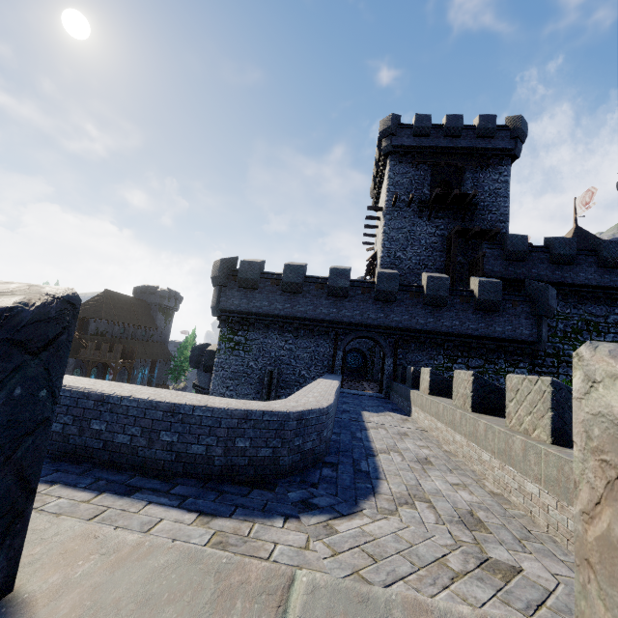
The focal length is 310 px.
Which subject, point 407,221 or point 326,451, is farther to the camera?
point 407,221

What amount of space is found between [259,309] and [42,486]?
55.3ft

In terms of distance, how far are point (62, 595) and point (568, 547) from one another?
202 inches

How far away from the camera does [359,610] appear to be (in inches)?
42.4

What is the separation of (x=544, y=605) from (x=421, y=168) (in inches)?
1122

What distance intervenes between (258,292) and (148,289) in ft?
182

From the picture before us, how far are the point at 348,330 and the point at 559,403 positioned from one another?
15.4 meters

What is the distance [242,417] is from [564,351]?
963 inches

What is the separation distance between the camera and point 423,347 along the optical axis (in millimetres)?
19172

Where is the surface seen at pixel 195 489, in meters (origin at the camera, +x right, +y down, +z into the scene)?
(-1.50, 2.39, 4.09)

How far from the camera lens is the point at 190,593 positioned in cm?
106

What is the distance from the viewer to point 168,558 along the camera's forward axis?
47.9 inches

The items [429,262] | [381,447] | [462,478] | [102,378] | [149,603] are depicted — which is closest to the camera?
[149,603]

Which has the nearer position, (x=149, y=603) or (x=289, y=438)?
(x=149, y=603)

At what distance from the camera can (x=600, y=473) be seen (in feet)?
2.54

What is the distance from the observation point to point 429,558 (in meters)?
3.19

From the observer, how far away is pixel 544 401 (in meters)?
4.82

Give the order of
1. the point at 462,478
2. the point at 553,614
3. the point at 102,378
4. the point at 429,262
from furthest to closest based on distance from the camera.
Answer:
the point at 102,378, the point at 429,262, the point at 462,478, the point at 553,614

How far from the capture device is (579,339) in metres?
20.9

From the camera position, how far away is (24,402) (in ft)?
3.15

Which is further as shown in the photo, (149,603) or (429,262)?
(429,262)

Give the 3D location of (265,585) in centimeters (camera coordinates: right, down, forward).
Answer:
(-16, 102, 114)

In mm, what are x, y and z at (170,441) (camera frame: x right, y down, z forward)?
(-1995, 1912, 4449)
